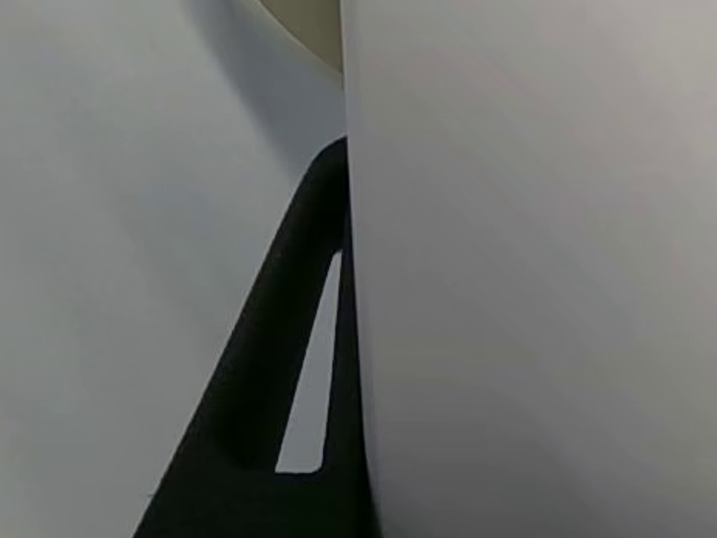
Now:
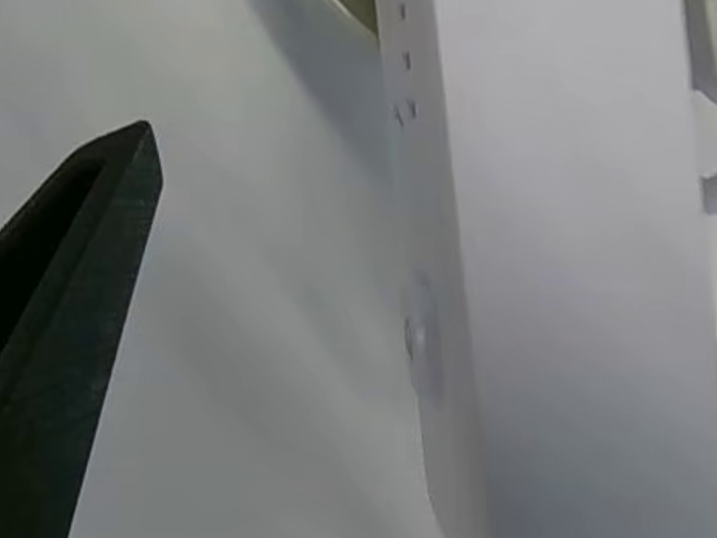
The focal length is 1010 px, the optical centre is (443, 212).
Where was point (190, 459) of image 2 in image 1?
[111, 525]
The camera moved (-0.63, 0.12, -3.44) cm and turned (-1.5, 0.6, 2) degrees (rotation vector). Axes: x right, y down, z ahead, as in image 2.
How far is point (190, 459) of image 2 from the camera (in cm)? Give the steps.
Same point in image 1: (111, 525)
Lens distortion: small
Without the rotation = (111, 525) rotated by (1.5, -0.6, -2) degrees = (113, 509)
Parallax in x = 113 - 190 = -77 px
Pixels from centre = 113 - 443 = -330 px
Depth = (focal length * move right - pixels from centre * move ahead) / parallax = (1010 * (-0.63) - (-330) * (-3.44)) / (-77) = (-636.3 - 1135.2) / (-77) = -1771.5 / (-77) = 23.0 cm
